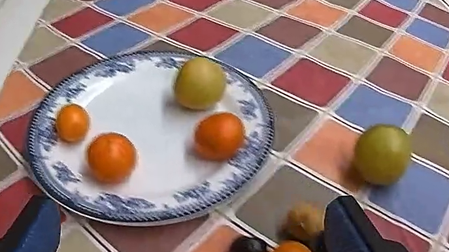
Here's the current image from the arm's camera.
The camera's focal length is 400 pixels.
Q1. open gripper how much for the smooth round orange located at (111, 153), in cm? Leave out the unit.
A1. 3.8

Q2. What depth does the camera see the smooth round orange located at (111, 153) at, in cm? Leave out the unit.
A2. 29.6

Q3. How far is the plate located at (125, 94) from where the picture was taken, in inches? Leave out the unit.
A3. 15.6

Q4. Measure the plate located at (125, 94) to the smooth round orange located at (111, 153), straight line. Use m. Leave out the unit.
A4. 0.110

